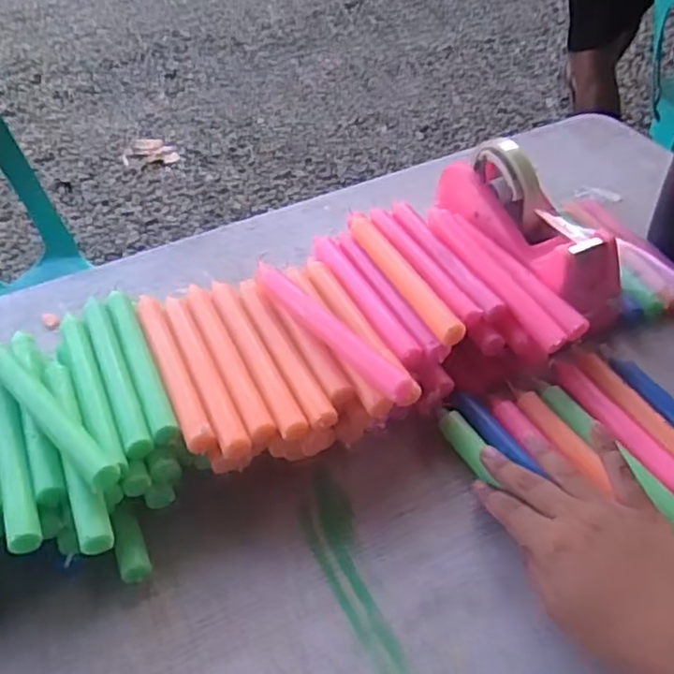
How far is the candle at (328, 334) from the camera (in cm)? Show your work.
Endpoints: (257, 271), (416, 401)
Actual size ≈ 14.6 cm
Size in the image = √((416 − 257)² + (401 − 271)²) = 205 px
Focal length ≈ 690 px
Depth = focal length × actual size ÷ size in the image = 690 × 14.6 ÷ 205 = 49.1 cm
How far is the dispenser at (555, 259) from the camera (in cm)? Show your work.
Endpoints: (444, 169), (619, 312)
Actual size ≈ 18.8 cm
Size in the image = √((619 − 444)² + (312 − 169)²) = 226 px
Depth = focal length × actual size ÷ size in the image = 690 × 18.8 ÷ 226 = 57.4 cm
